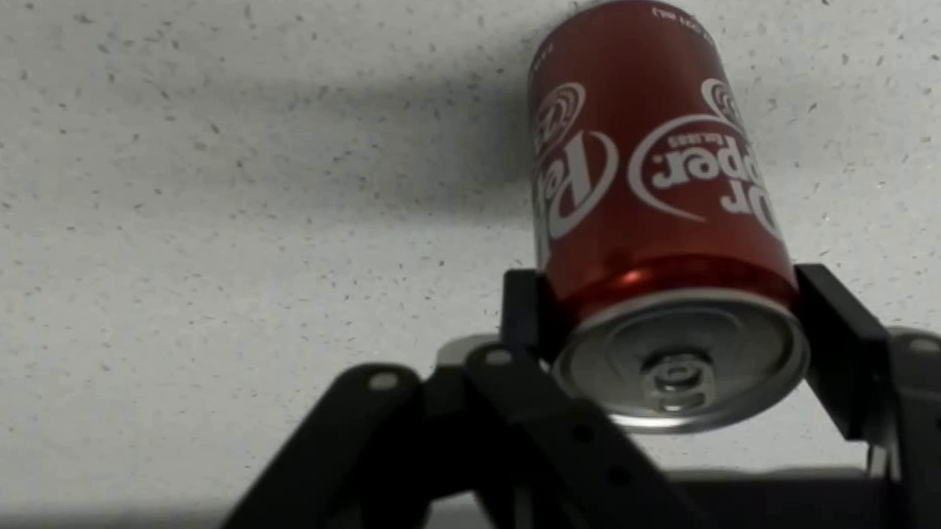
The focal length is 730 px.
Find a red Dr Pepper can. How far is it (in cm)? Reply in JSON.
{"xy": [666, 265], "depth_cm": 14.1}
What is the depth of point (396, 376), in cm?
11.7
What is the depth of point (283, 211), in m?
0.260
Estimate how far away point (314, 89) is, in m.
0.222
